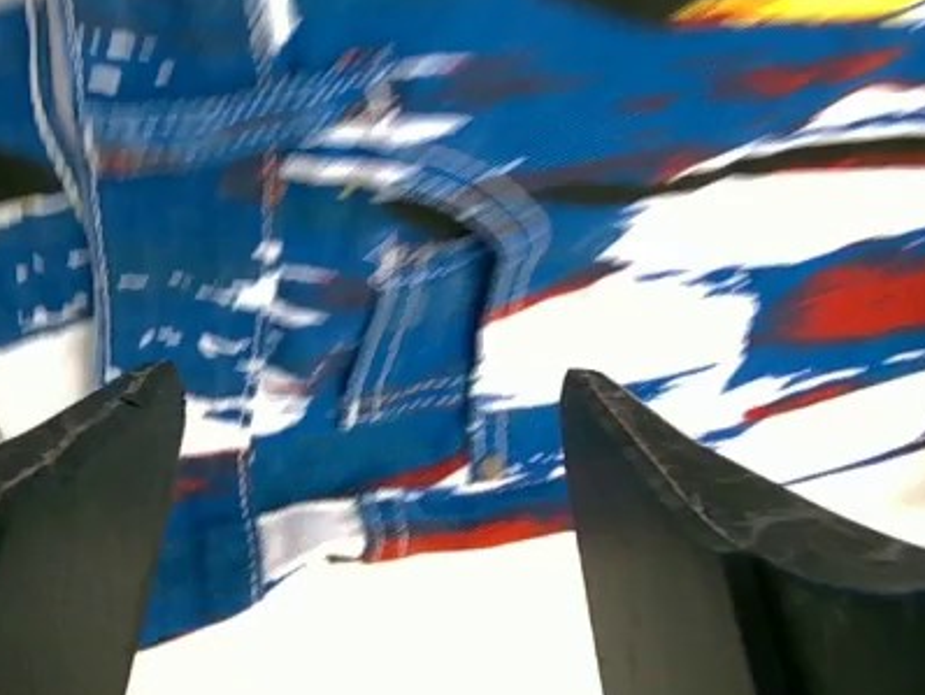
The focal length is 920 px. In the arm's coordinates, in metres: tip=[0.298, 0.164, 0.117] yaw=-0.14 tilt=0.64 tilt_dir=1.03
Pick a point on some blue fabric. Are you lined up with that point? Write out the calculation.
Blue fabric: at (668, 91)
Going straight down, the gripper lands at: (278, 241)
Gap right in the picture ≈ 0.108 m
Gap up in the picture ≈ 0.036 m
Picture right, in the arm's axes = (cos(yaw), sin(yaw)) = (cos(-0.14), sin(-0.14)) = (0.990, -0.140)
Picture up, in the arm's axes = (-sin(yaw), cos(yaw)) = (0.140, 0.990)
Move = gap right * picture right + gap up * picture up = 0.108 * (0.990, -0.140) + 0.036 * (0.140, 0.990) = (0.112, 0.021) m
New position = tip + move = (0.298, 0.164) + (0.112, 0.021) = (0.410, 0.185) m
Length of the move = sqrt(0.112^2 + 0.021^2) = 0.114 m
Lined up (within 0.02 m)? 0.114 >= 0.02, so no
